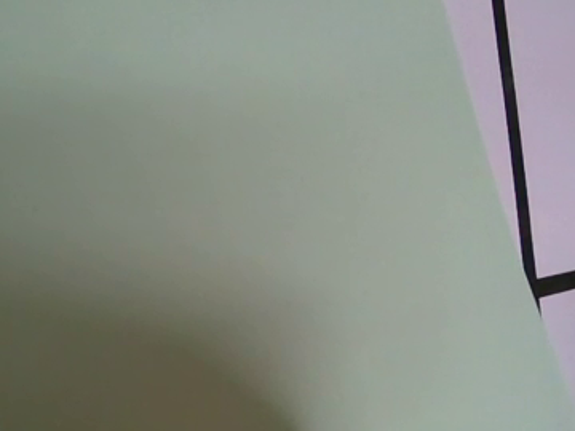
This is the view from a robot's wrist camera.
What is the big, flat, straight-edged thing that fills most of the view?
It looks like a plain, smooth sheet or panel with a straight edge.
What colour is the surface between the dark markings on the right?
It is a pale pinkish purple.
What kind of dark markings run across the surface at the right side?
Lines
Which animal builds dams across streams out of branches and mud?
Beavers build dams across streams from branches and mud.
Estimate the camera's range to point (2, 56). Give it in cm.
7.8 cm.
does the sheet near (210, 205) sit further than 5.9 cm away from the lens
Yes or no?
Yes.
